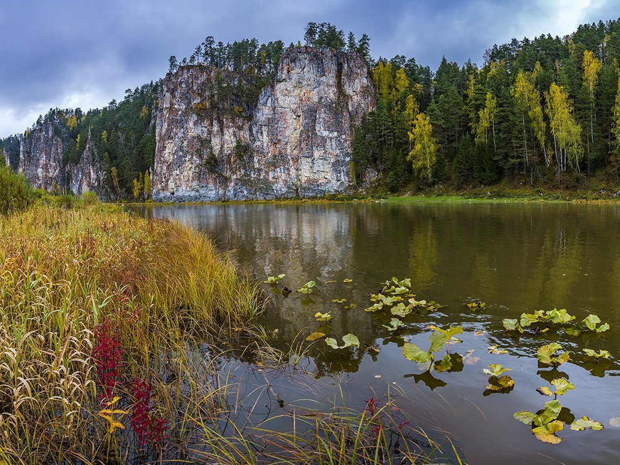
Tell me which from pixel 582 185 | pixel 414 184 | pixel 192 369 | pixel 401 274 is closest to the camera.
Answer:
pixel 192 369

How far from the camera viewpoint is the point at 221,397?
4069 mm

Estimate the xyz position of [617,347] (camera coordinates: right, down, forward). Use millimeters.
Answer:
(4445, 1660, 5131)

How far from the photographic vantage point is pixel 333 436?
131 inches

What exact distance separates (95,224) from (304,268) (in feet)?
21.0

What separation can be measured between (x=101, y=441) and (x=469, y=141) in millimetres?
65943

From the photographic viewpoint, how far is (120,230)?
38.4 ft

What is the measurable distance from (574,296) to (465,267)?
3.33 m

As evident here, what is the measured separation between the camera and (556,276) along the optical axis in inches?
363

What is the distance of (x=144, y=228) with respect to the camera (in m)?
14.9

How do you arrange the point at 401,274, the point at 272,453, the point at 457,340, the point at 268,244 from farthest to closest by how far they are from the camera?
1. the point at 268,244
2. the point at 401,274
3. the point at 457,340
4. the point at 272,453

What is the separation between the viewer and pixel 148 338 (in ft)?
17.0

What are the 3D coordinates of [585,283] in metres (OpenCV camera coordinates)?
(6.56, 1.22, 8.49)

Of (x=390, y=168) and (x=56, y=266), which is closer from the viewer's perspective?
(x=56, y=266)

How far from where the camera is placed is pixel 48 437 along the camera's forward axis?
327 centimetres

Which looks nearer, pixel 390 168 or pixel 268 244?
pixel 268 244

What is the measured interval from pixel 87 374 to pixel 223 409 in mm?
1295

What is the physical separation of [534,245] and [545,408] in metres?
12.1

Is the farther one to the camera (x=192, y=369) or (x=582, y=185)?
(x=582, y=185)

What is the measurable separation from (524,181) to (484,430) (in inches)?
2315

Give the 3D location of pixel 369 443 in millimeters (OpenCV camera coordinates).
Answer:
(514, 1793, 3139)

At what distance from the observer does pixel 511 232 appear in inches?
700

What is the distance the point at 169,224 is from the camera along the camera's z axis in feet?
56.8
